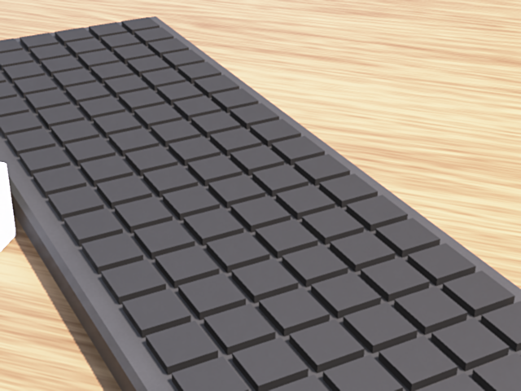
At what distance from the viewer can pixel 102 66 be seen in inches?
18.25

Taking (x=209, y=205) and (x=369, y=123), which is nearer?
(x=209, y=205)

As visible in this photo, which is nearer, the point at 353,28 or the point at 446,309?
the point at 446,309

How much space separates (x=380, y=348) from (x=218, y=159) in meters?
0.13

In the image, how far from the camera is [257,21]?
57.5cm

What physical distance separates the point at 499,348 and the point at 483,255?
0.259ft

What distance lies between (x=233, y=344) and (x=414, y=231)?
0.09 meters

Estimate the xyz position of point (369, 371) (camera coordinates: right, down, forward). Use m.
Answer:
(0.031, 0.050, 0.266)

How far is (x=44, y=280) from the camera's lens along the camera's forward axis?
0.33 meters

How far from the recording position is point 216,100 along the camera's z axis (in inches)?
16.96

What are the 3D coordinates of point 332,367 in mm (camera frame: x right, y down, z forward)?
(21, 49, 272)

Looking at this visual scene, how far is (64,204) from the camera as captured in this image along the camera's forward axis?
13.62 inches

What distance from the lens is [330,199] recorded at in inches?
13.80

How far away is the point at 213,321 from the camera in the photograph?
11.24 inches

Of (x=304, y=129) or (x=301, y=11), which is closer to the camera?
(x=304, y=129)

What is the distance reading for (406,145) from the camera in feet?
1.41

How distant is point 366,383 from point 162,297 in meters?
0.07
